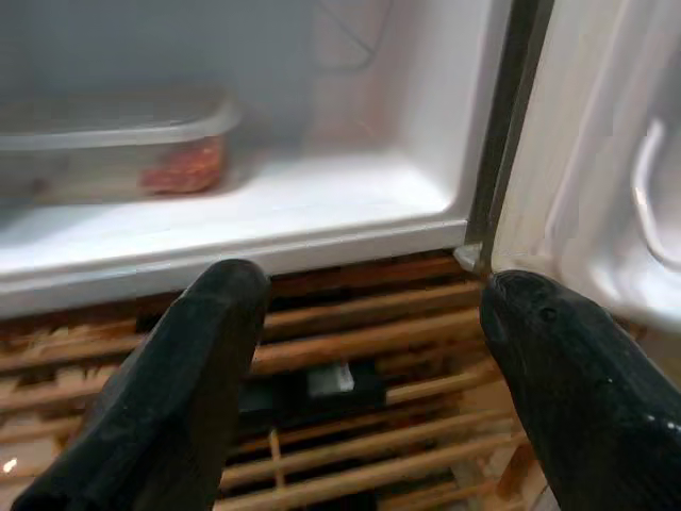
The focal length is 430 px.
### Tell me the distance from the camera to the point at (115, 231). Roughly is fine.
The camera is 31 centimeters from the point at (115, 231).

### Could you work out the distance between the point at (627, 143) and the point at (498, 23)? Roughly is fine.
Just about 11 centimeters.

### Between the point at (419, 155) and the point at (115, 231), what's the distance? Roughly is fine.
Around 24 centimeters.

### Depth check: which is nearer the camera, the point at (627, 143) or the point at (419, 155)?
The closer one is the point at (627, 143).

### Tell me the distance from the camera to the point at (236, 396). Roughly is fine.
Approximately 8 centimeters.

### What's the length of the vector from the point at (236, 396) to the point at (635, 145)? Roughly is fine.
Approximately 20 centimeters.

### the depth at the point at (498, 23)? Roughly is fine.
Somewhere near 25 centimeters.

### How far away from the viewer does the point at (507, 67) sit? Roughly is fine.
26 centimeters, roughly.

